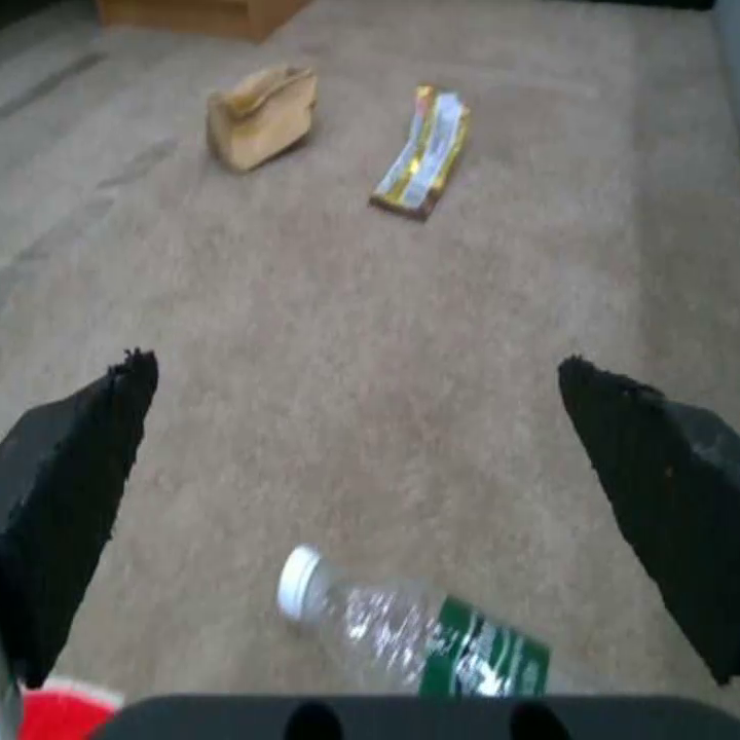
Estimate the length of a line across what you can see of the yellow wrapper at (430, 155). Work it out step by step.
Real size ≈ 6.9 cm
Endpoints: (405, 144), (453, 165)
Apparent size = √((453 − 405)² + (165 − 144)²) = 52 px
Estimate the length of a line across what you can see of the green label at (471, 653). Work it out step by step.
Real size ≈ 5.6 cm
Endpoints: (429, 645), (548, 668)
Apparent size = √((548 − 429)² + (668 − 645)²) = 121 px
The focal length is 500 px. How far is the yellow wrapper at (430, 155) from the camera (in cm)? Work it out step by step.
Depth = focal length × real size ÷ apparent size = 500 × 6.9 ÷ 52 = 66.3 cm
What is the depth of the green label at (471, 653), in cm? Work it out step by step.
Depth = focal length × real size ÷ apparent size = 500 × 5.6 ÷ 121 = 23.1 cm
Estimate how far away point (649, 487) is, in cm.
9.6
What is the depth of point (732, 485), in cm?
7.8
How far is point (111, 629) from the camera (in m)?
0.322
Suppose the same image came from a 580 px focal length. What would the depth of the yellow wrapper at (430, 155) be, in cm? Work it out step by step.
Depth = focal length × real size ÷ apparent size = 580 × 6.9 ÷ 52 = 77.0 cm
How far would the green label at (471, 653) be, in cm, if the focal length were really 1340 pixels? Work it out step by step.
Depth = focal length × real size ÷ apparent size = 1340 × 5.6 ÷ 121 = 62.0 cm
